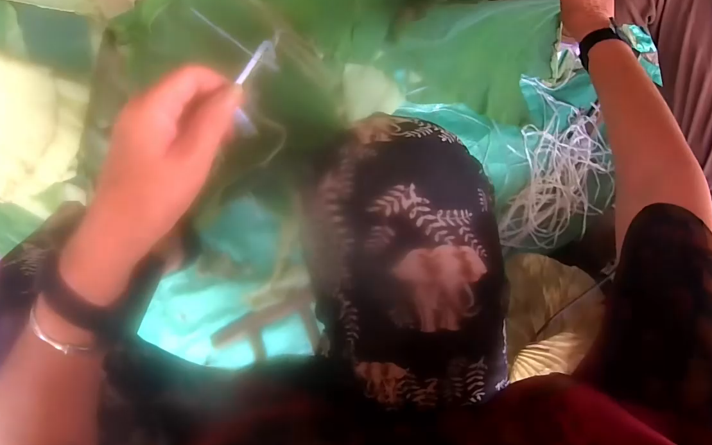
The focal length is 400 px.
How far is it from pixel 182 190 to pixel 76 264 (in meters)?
0.078

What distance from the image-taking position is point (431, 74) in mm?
686

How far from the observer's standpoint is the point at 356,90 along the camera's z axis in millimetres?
656

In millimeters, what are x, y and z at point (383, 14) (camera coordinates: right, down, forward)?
(55, -347, 597)

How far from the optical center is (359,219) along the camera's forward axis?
8.57 inches

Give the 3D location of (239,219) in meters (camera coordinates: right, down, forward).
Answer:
(-0.200, -0.005, 0.662)

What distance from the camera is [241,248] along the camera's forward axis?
2.263 feet

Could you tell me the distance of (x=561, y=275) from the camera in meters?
0.639

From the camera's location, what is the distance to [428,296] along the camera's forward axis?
228 millimetres

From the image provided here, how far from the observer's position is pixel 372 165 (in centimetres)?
21.8

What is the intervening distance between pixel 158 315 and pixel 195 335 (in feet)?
0.296

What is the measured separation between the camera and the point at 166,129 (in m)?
0.207

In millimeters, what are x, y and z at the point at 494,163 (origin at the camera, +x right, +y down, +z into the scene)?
(269, -113, 726)

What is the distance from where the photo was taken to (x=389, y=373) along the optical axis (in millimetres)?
268

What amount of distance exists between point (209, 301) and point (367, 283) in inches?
22.98
